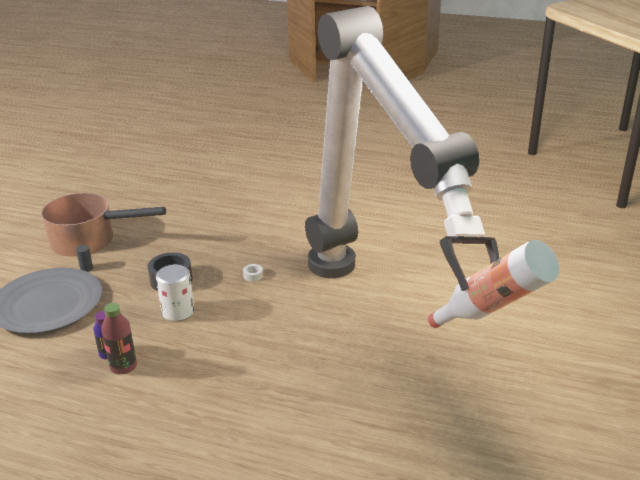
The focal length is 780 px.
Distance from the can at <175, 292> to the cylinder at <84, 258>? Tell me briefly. Approximately 1.1 ft.
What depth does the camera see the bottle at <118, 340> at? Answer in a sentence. The depth is 5.2 ft.
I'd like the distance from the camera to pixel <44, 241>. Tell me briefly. 6.8 ft.
